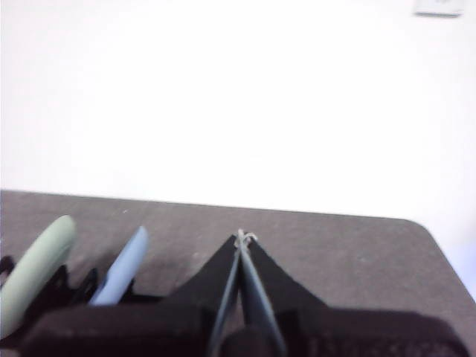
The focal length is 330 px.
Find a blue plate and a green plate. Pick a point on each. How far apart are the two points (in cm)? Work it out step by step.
Blue plate: at (123, 268), depth ≈ 42.7 cm
Green plate: at (33, 276), depth ≈ 42.5 cm
Offset in the image plane ≈ 11.2 cm
Depth offset = 42.7 − 42.5 = 0.2 cm
Straight-line distance = √(offset in the image plane² + depth offset²) = √(11.2² + 0.2²) = 11.2 cm
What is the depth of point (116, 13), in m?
0.672
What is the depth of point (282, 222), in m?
0.810
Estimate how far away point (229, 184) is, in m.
0.835
